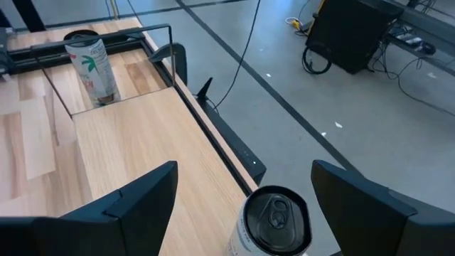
Q1. If the photo is rotated 90 degrees clockwise, which ends up farther left: the black-topped can at pixel [272, 230] or the white cylindrical beverage can at pixel [87, 52]?
A1. the black-topped can

Q2. If you subtract the horizontal image position of the white cylindrical beverage can at pixel [87, 52] from that of the black-topped can at pixel [272, 230], measured from the left edge, is the result positive?
A2. yes

Q3. If the white cylindrical beverage can at pixel [87, 52] and the black-topped can at pixel [272, 230] swapped places, would the white cylindrical beverage can at pixel [87, 52] look bigger to the camera afterward?
A3. yes

Q4. Is a leftward sweep from the image centre the one that risks meeting the white cylindrical beverage can at pixel [87, 52]?
A4. yes

